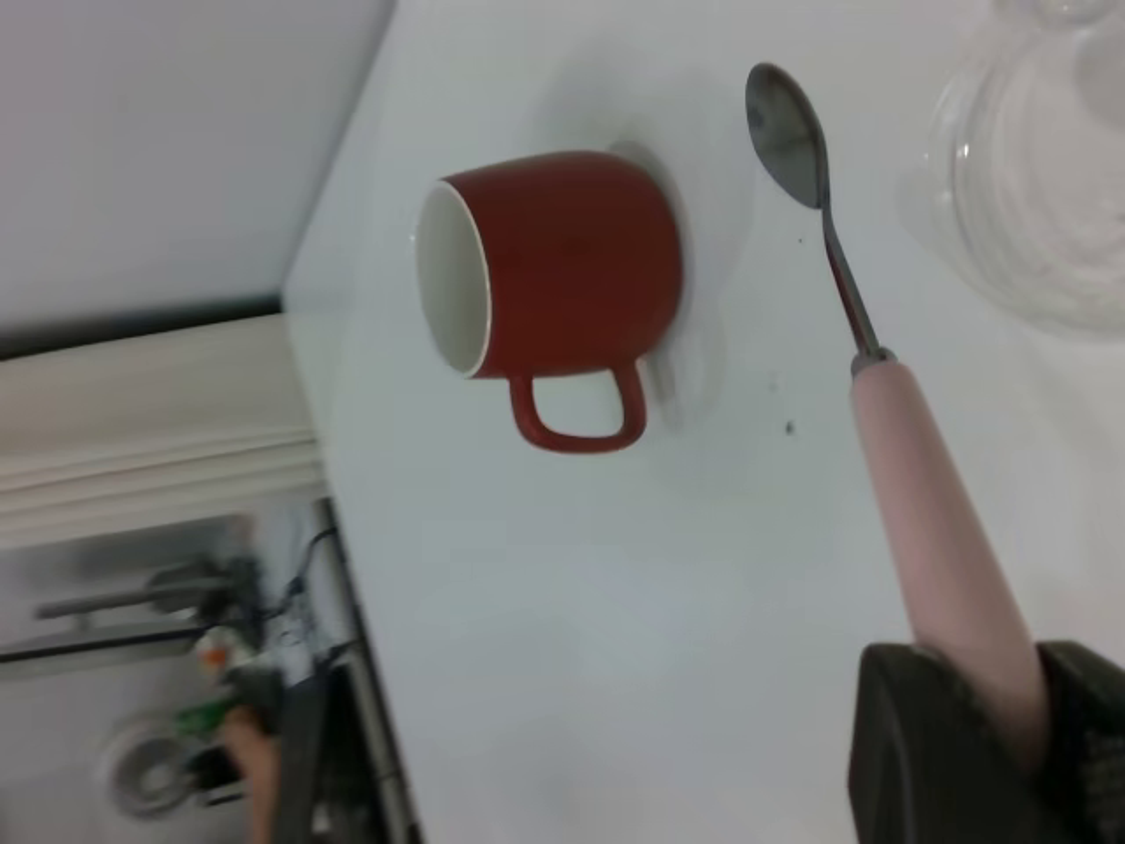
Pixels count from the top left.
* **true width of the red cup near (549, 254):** 10.6 centimeters
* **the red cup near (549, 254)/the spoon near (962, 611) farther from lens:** The red cup
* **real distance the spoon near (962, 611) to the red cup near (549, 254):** 29.2 centimeters
